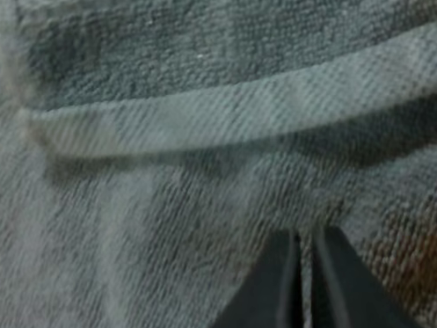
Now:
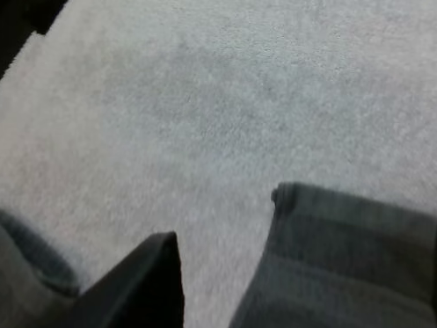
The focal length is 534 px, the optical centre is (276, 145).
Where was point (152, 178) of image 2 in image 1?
out of view
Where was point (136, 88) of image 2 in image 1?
out of view
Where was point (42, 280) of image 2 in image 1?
out of view
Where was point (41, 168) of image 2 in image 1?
out of view
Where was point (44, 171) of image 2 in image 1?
out of view
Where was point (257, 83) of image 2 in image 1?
out of view
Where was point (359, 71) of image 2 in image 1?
out of view
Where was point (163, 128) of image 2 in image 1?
out of view
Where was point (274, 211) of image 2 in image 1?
out of view
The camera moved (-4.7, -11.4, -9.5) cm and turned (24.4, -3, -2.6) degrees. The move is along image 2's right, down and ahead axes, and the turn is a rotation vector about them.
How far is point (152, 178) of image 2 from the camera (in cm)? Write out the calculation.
Match in image 1: out of view, so can't triangulate
Estimated depth ≈ 38.6 cm
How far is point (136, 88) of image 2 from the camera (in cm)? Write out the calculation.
Match in image 1: out of view, so can't triangulate
Estimated depth ≈ 43.1 cm
